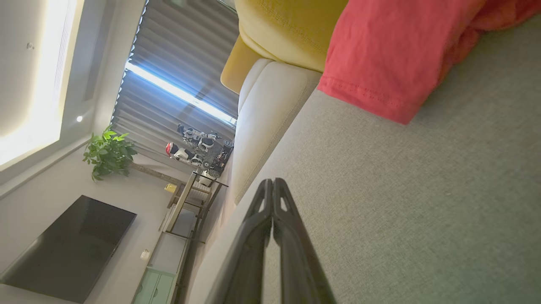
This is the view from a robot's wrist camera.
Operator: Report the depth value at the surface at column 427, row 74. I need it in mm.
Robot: It's roughly 152 millimetres from the lens.
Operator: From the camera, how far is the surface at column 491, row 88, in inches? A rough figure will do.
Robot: Looks like 5 inches.
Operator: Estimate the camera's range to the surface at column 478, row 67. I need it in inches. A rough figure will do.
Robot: Close to 6 inches.
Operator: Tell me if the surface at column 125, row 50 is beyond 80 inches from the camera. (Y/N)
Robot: Y.
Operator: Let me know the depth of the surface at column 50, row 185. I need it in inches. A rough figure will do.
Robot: 99 inches from the camera.
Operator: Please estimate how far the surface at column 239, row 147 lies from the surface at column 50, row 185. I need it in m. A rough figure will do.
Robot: 3.08 metres or so.
